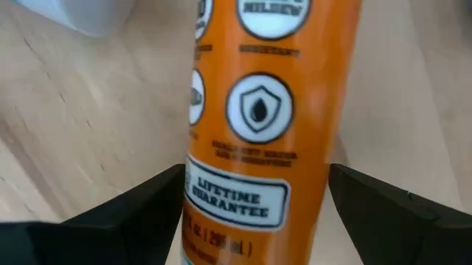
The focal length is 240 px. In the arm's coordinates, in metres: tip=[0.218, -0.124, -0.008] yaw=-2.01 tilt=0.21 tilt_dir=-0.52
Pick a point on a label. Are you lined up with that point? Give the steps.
Label: pixel (243, 201)
Going straight down, the gripper lands at: (259, 176)
Offset right in the image ≈ -0.009 m
Offset up in the image ≈ 0.008 m (as if seen from straight overhead; perspective puts the point's pixel below the landing spot)
Image right, in the arm's axes = (cos(yaw), sin(yaw)) = (cos(-2.01), sin(-2.01)) = (-0.425, -0.905)
Image up, in the arm's axes = (-sin(yaw), cos(yaw)) = (0.905, -0.425)
Move = offset right · image right + offset up · image up = -0.009 · (-0.425, -0.905) + 0.008 · (0.905, -0.425) = (0.011, 0.005) m
Target = tip + move = (0.218, -0.124) + (0.011, 0.005) = (0.229, -0.119) m
Distance to move = √(0.011² + 0.005²) = 0.012 m
Lined up (within 0.02 m)? 0.012 < 0.02, so yes
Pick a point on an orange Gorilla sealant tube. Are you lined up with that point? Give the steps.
Orange Gorilla sealant tube: pixel (274, 47)
Going straight down, the gripper lands at: (259, 176)
Offset right in the image ≈ -0.002 m
Offset up in the image ≈ 0.048 m
Image right, in the arm's axes = (cos(yaw), sin(yaw)) = (cos(-2.01), sin(-2.01)) = (-0.425, -0.905)
Image up, in the arm's axes = (-sin(yaw), cos(yaw)) = (0.905, -0.425)
Move = offset right · image right + offset up · image up = -0.002 · (-0.425, -0.905) + 0.048 · (0.905, -0.425) = (0.044, -0.019) m
Target = tip + move = (0.218, -0.124) + (0.044, -0.019) = (0.262, -0.143) m
Distance to move = √(0.044² + (-0.019)²) = 0.048 m
Lined up (within 0.02 m)? 0.048 ≥ 0.02, so no
